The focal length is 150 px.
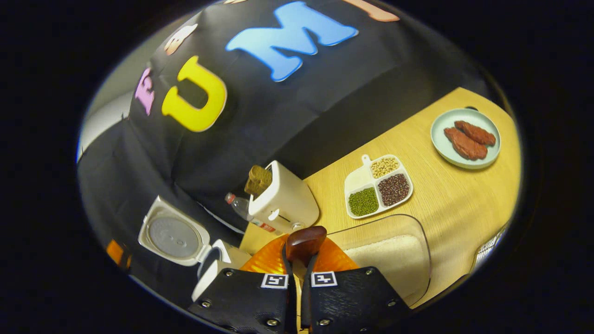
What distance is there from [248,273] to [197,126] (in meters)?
0.610

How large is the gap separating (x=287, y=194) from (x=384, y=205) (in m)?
0.218

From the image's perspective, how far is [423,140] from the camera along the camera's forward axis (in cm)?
27.2

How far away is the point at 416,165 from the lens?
25.8 cm

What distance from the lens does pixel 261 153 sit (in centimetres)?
53.0

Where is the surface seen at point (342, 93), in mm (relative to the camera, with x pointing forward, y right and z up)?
(356, 125, 245)

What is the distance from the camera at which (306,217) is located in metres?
0.371

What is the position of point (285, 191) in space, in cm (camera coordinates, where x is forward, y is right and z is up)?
(33.9, -2.8, -5.7)

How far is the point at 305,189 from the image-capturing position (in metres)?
0.445

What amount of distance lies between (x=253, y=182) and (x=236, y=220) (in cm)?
51.7

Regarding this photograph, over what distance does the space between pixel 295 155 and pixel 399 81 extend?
456mm

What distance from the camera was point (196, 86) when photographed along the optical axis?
36.4 centimetres

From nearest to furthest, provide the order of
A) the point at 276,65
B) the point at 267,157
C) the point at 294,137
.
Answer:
the point at 276,65, the point at 294,137, the point at 267,157

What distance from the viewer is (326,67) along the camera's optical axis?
311 millimetres

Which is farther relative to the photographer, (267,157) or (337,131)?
(267,157)

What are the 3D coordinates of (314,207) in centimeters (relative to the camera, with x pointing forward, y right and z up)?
(39.5, 4.6, -11.6)

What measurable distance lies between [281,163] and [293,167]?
0.048 meters

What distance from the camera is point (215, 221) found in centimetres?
71.1

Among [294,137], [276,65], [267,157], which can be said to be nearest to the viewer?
[276,65]

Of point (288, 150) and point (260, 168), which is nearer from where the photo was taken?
point (260, 168)

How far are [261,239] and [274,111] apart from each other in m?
0.528

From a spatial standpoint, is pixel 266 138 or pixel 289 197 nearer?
pixel 289 197

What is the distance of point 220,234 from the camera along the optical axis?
2.312ft
